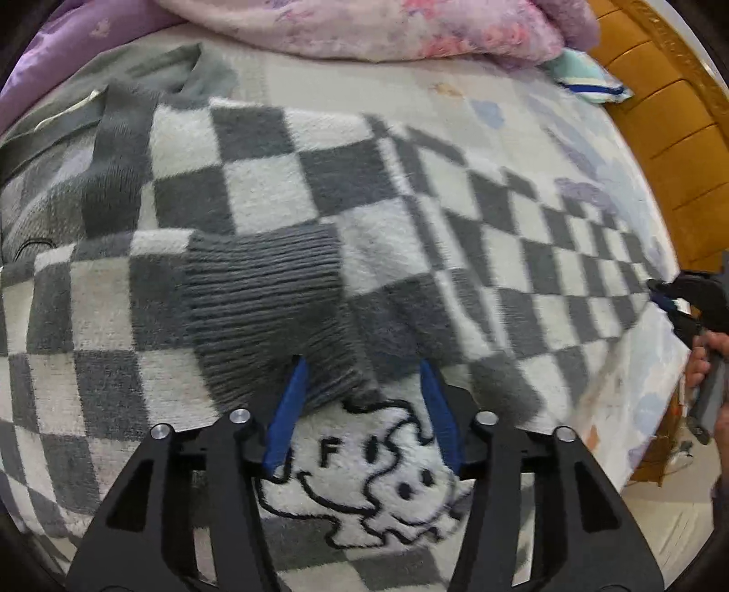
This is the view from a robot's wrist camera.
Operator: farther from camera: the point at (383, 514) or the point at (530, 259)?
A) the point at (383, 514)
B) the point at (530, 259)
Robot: B
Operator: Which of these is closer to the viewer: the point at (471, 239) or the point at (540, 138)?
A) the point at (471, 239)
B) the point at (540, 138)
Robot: A
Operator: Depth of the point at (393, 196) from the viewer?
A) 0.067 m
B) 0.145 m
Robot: B
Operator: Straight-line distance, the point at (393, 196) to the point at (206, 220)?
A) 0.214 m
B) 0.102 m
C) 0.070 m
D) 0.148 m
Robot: B
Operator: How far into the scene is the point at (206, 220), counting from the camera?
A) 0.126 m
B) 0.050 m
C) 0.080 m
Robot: A
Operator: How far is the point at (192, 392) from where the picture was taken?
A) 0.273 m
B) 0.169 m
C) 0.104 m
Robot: C
